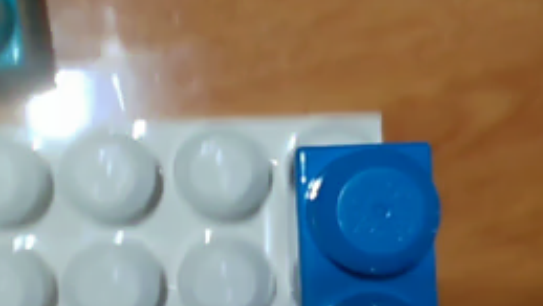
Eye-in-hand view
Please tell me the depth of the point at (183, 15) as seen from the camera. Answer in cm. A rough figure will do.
roughly 30 centimeters
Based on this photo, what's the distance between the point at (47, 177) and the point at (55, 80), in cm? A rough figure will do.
roughly 4 centimeters
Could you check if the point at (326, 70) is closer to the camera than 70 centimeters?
yes
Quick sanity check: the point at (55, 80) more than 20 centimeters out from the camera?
yes
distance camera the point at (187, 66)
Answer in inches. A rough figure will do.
roughly 12 inches
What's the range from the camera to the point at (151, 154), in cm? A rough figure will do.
roughly 26 centimeters
